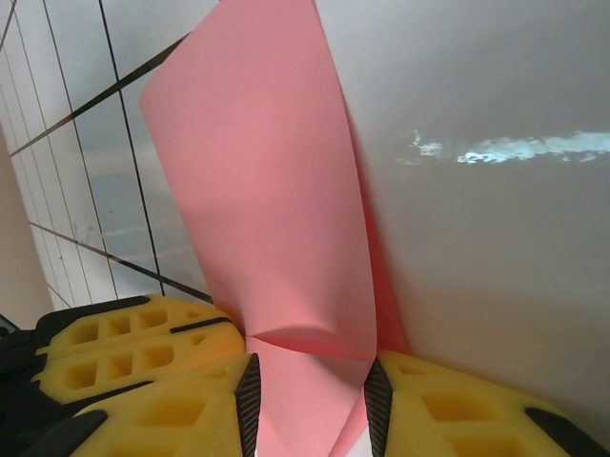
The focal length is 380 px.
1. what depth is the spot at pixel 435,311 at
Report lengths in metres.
I'd estimate 0.083 metres.
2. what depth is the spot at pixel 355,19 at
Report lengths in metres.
I'd estimate 0.080 metres.
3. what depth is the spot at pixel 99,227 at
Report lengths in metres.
I'd estimate 0.272 metres.
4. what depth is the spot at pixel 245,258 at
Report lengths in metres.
I'd estimate 0.134 metres.
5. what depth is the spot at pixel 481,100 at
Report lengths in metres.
I'd estimate 0.066 metres.
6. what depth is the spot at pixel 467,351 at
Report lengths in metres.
I'd estimate 0.080 metres.
